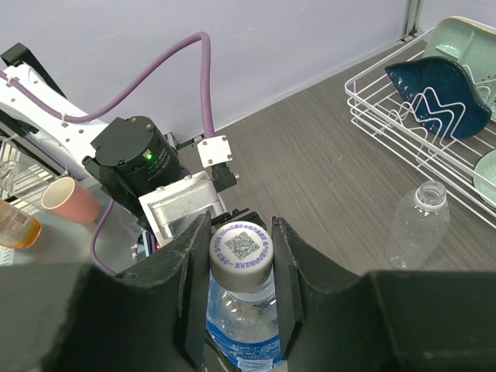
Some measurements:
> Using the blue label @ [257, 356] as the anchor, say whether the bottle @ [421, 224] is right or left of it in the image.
right
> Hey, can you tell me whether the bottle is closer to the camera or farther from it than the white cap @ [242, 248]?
farther
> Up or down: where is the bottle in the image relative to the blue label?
up
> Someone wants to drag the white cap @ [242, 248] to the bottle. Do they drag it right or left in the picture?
right
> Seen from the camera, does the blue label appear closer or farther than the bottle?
closer
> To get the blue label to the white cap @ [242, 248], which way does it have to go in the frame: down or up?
up
